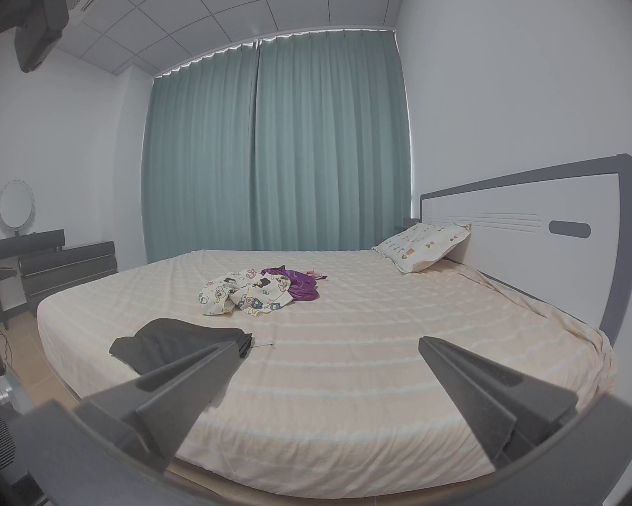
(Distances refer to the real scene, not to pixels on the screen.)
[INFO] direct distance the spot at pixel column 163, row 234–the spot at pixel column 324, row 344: 266.2 centimetres.
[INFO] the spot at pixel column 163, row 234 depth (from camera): 217.3 centimetres.
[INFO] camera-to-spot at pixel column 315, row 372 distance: 35.6 centimetres.
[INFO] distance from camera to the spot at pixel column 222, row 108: 180.6 centimetres.
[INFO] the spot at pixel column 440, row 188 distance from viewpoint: 117.9 centimetres.
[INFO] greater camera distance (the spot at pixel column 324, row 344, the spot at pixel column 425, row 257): The spot at pixel column 425, row 257.
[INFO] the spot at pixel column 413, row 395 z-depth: 27.0 centimetres.
